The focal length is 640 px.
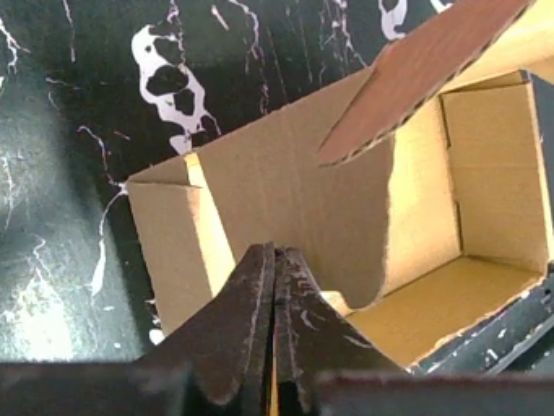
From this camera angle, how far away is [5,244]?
208 mm

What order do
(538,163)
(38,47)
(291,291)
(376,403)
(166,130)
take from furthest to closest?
(538,163) → (166,130) → (38,47) → (291,291) → (376,403)

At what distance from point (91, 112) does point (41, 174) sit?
0.091 feet

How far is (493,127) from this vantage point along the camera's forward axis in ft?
1.00

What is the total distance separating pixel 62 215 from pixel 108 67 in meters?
0.06

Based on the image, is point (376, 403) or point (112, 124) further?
point (112, 124)

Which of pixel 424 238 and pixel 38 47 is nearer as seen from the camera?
pixel 38 47

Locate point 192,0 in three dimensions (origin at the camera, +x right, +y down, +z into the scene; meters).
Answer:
(-0.033, -0.081, 0.243)

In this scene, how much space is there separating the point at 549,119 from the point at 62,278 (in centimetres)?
30.9

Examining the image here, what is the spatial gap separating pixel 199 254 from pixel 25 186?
65 millimetres

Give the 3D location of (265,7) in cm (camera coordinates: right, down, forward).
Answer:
(-0.5, -8.4, 26.3)

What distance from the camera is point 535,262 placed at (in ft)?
1.01

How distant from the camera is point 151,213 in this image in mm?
217

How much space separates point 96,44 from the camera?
22.2 centimetres

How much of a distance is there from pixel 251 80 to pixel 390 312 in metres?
0.12

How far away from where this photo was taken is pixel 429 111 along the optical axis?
0.32 metres

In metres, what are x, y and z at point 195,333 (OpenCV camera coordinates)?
(-0.012, 0.018, 0.093)

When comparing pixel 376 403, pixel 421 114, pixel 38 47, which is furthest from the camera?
pixel 421 114

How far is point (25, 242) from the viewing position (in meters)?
0.21

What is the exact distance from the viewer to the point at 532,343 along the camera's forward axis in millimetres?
401

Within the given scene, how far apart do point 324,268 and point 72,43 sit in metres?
0.14

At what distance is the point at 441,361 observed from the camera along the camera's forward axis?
0.35m

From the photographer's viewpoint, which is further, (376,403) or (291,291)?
(291,291)
